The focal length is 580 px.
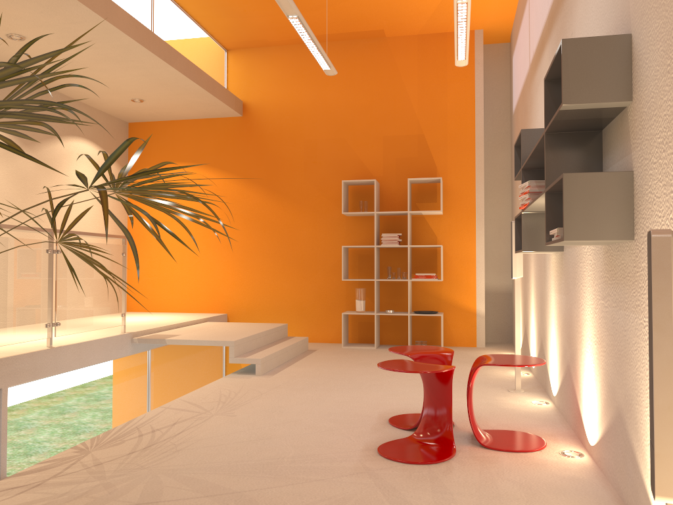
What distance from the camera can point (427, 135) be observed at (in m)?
7.19

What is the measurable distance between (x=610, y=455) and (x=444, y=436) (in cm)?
82

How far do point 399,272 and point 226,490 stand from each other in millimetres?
4630

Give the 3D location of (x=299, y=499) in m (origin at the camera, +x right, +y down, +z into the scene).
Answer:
(-0.15, 1.02, 2.40)

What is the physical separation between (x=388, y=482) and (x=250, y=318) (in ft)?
17.0

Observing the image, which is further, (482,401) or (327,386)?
(327,386)

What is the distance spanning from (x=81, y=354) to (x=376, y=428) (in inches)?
103

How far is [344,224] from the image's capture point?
7.37 meters

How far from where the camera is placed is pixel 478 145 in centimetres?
706

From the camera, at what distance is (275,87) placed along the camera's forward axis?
7.61 meters

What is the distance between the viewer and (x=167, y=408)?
3.94 metres

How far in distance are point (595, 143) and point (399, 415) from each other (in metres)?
2.02

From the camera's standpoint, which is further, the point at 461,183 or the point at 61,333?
the point at 461,183

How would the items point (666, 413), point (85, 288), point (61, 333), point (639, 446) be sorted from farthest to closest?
point (85, 288) > point (61, 333) > point (639, 446) > point (666, 413)

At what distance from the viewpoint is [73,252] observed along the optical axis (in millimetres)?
3567

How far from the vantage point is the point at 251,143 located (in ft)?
25.1

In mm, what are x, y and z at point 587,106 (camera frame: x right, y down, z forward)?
(982, -571, 2277)

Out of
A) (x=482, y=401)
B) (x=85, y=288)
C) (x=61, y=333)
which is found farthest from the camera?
(x=85, y=288)

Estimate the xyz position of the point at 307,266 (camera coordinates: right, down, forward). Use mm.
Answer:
(-366, 181, 7458)

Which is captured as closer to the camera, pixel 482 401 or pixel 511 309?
pixel 482 401

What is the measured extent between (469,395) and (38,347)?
322 cm

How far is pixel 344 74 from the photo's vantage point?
24.4 feet

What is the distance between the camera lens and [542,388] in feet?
15.1
